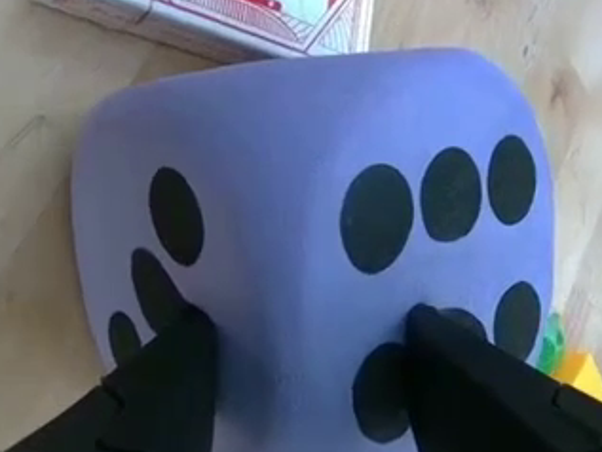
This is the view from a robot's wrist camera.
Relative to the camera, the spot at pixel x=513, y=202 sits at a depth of 12 cm.
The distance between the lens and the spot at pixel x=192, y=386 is 8 cm.
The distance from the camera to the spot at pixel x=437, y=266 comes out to 10 cm.
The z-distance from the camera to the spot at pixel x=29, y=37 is 13 cm.
